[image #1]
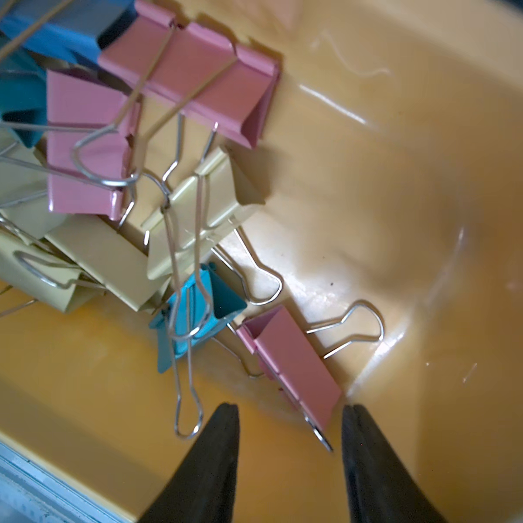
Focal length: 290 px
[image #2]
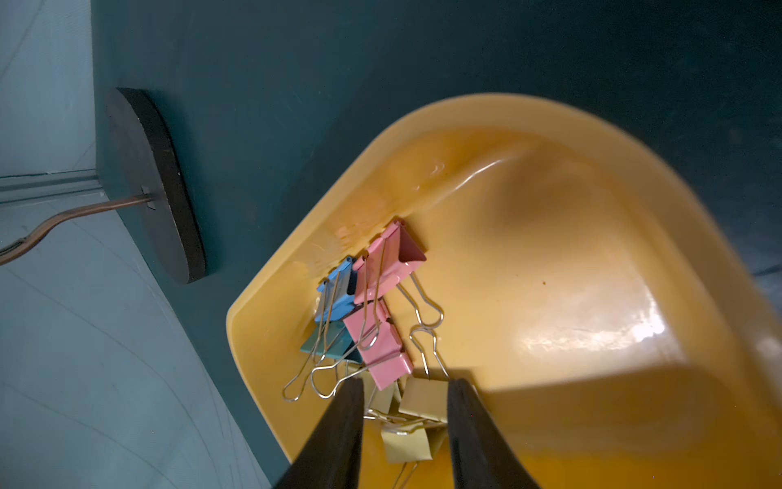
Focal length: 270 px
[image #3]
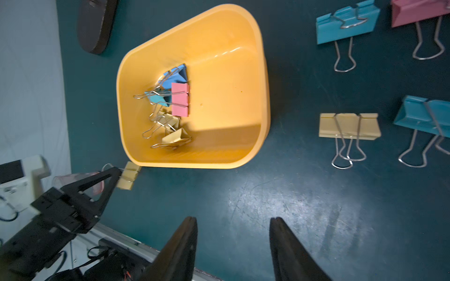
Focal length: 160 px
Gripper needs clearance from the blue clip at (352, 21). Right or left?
left
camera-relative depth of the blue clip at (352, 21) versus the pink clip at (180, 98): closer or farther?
closer
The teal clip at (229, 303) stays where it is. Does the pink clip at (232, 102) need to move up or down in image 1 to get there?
down
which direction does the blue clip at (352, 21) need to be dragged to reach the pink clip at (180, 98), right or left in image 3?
left
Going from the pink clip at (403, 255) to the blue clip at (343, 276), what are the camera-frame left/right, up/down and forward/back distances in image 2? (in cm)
3.8 centimeters left, 1.4 centimeters down and 3.3 centimeters forward
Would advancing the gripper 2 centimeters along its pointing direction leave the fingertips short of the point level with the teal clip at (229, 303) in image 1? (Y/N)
Y
